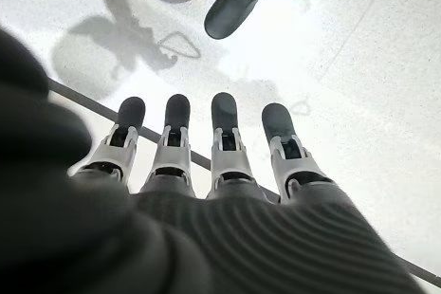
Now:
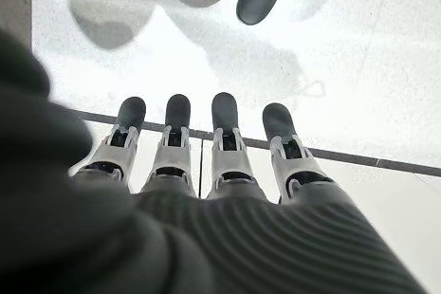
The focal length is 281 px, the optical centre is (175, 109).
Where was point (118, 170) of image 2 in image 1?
on the gripper
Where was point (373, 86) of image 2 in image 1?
[303, 133]
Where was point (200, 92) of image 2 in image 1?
[146, 86]
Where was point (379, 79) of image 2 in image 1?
[311, 128]
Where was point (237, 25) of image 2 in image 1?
[202, 34]
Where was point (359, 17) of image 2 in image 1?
[310, 65]
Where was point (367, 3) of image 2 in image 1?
[321, 55]
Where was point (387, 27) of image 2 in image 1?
[331, 82]
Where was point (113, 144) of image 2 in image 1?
on the gripper
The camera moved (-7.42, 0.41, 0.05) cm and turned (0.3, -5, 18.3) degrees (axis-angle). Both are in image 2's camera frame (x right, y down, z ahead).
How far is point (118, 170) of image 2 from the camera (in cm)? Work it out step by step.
Match in image 1: it moves with the camera, so can't triangulate
Depth ≈ 10.2 cm
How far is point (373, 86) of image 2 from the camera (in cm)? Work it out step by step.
Match in image 1: (303, 133)
Lens distortion: small
With the camera's turn undone = (303, 133) rotated by (-0.3, 5, -18.3) degrees = (335, 88)
Disparity in x = 335 − 373 = -38 px
Pixels from centre = 335 − 175 = 160 px
Depth = (focal length × move right − pixels from centre × move ahead) / disparity = (281 × (-7.42) − 160 × 0.05) / (-38) = (-2085.02 − 8) / (-38) = -2093.02 / (-38) = 55.1 cm
